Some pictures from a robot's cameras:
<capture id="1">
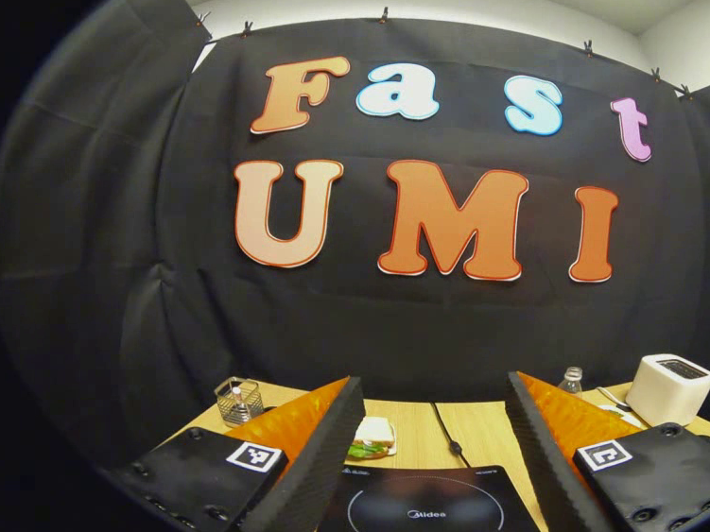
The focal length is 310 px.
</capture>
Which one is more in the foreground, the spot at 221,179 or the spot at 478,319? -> The spot at 478,319
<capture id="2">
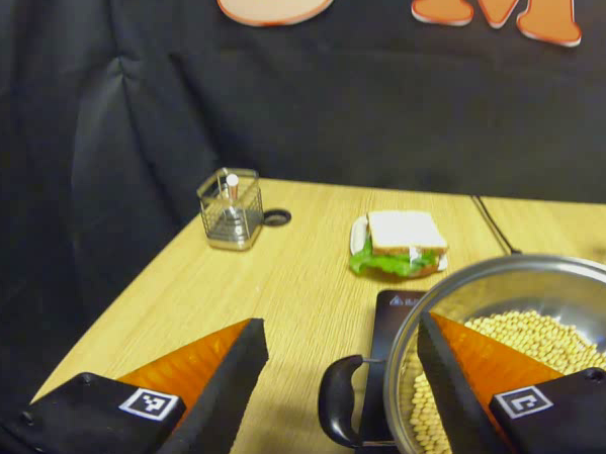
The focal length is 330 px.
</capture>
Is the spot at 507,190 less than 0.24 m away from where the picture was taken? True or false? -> False
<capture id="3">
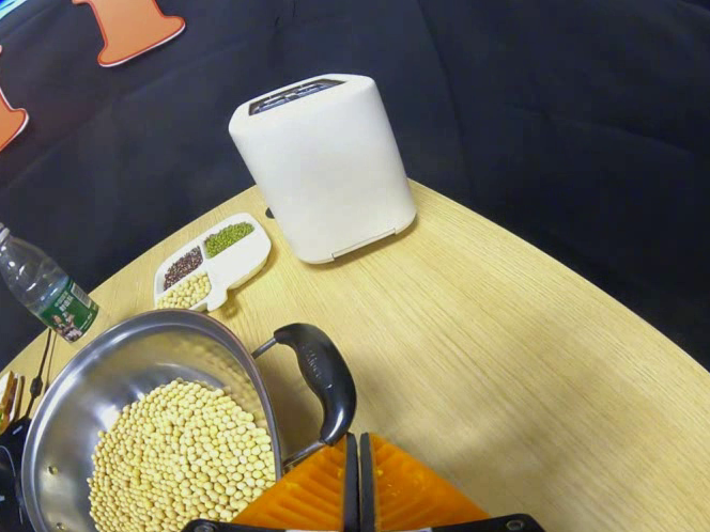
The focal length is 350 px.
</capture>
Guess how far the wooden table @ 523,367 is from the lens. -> 0.165 m
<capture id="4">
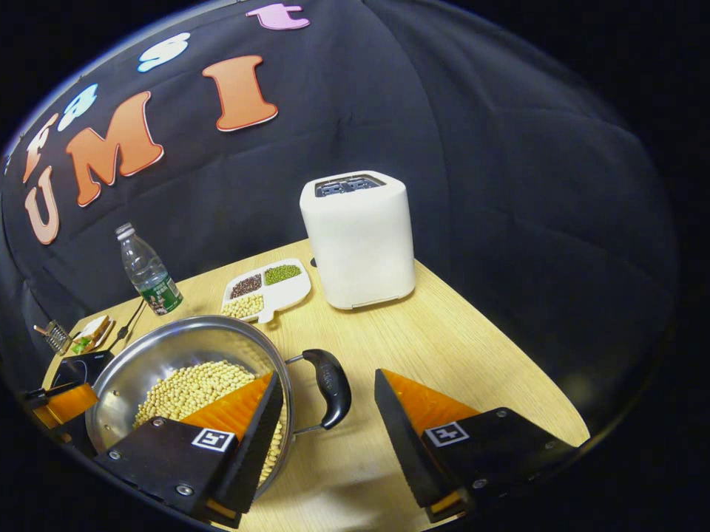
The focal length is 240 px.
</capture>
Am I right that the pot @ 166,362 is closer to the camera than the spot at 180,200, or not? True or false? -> True
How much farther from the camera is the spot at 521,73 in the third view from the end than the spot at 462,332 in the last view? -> 0.209 m
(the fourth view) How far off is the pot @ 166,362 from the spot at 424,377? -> 0.294 m
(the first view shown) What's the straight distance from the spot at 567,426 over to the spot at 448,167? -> 0.709 m
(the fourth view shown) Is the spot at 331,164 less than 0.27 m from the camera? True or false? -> False
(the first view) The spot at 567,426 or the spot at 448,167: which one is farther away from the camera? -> The spot at 448,167
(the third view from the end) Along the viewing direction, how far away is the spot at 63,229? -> 0.664 m
